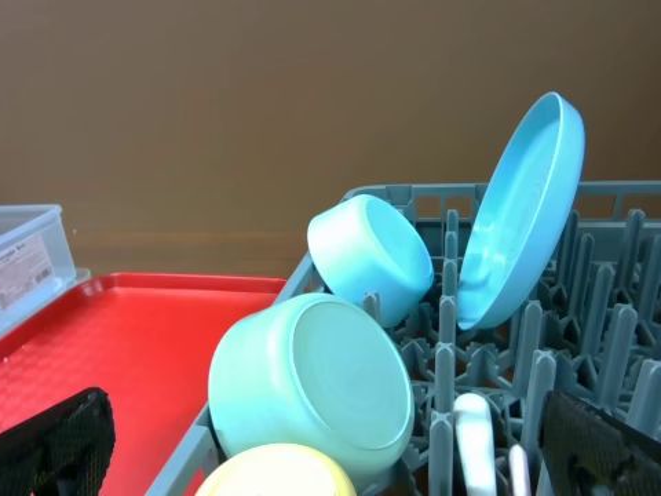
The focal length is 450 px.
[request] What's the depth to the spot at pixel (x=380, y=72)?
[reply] 54.7 cm
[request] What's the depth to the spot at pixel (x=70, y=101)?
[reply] 64.6 cm
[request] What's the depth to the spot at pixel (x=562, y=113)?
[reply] 27.0 cm
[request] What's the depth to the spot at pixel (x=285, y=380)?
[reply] 20.6 cm
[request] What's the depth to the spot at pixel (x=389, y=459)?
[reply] 21.8 cm
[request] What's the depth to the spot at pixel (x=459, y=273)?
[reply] 46.3 cm
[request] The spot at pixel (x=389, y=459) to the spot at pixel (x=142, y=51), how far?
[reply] 59.6 cm
